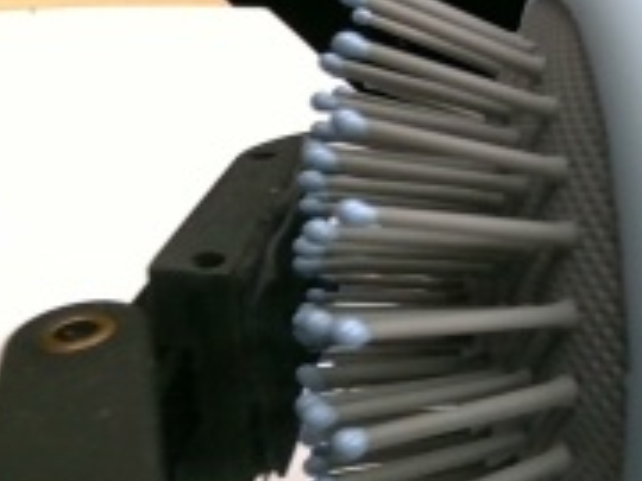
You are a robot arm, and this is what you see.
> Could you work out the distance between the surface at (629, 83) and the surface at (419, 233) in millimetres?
27 mm
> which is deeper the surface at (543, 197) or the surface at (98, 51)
The surface at (98, 51)
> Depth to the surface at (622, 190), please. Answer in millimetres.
73 mm
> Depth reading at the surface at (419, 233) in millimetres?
84 mm
